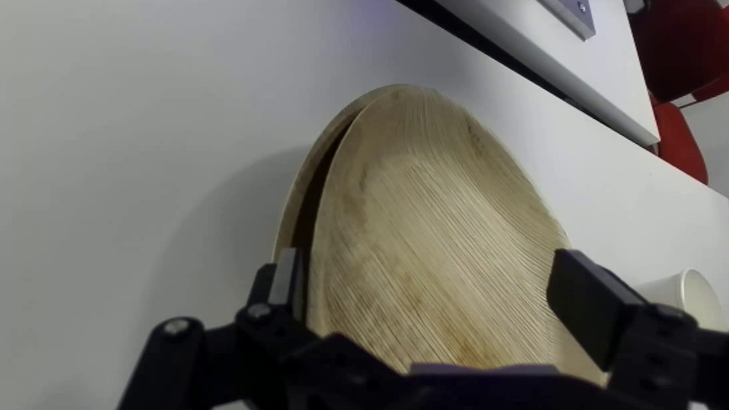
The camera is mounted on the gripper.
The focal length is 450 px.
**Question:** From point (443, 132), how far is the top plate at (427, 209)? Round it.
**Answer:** 2 inches

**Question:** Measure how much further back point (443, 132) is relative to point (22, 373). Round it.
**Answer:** 5 inches

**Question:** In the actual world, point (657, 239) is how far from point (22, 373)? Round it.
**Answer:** 25 inches

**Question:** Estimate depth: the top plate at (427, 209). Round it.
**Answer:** 11 inches

